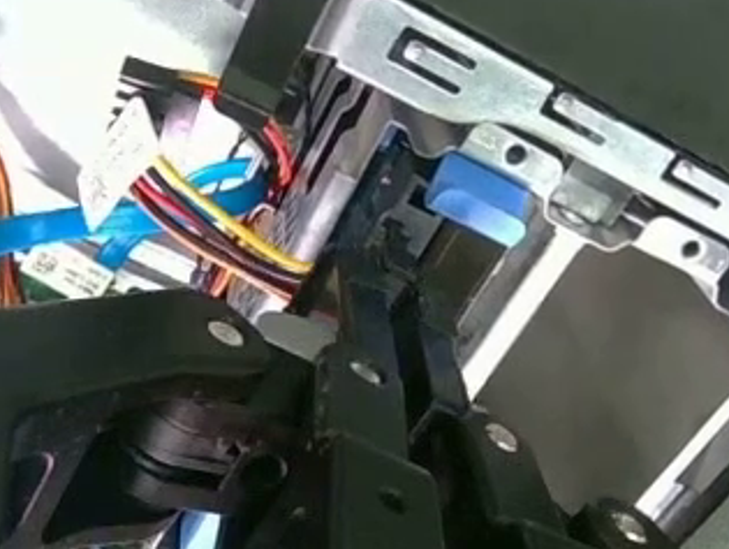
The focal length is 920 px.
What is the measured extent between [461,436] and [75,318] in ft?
0.18

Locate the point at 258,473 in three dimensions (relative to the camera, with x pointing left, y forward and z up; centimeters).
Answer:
(1.3, 11.0, -2.4)

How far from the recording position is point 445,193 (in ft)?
0.49

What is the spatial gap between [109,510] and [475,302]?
8.7cm

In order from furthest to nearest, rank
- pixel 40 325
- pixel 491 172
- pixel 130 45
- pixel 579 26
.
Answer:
pixel 130 45
pixel 491 172
pixel 579 26
pixel 40 325

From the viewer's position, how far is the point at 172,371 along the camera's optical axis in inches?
3.90

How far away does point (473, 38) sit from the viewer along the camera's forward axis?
0.13 meters

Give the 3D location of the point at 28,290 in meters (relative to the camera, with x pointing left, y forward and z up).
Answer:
(0.102, 0.275, -0.005)

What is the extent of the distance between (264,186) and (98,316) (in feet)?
0.42

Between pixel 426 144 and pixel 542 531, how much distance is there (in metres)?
0.07

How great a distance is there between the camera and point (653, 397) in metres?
0.20

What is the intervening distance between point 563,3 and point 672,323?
0.11 metres

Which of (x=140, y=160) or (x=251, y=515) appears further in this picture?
(x=140, y=160)

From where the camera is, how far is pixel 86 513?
99 millimetres

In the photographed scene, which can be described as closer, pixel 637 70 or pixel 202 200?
pixel 637 70

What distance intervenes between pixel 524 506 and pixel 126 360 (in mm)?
51

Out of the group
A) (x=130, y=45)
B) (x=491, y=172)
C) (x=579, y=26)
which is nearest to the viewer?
(x=579, y=26)

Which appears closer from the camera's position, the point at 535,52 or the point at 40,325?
the point at 40,325

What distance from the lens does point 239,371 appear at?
10.9 centimetres

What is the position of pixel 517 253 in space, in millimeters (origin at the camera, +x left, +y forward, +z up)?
(-27, 166, 3)

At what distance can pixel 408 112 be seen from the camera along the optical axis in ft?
0.53

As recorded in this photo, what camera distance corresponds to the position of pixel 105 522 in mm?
100

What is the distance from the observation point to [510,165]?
0.15 m
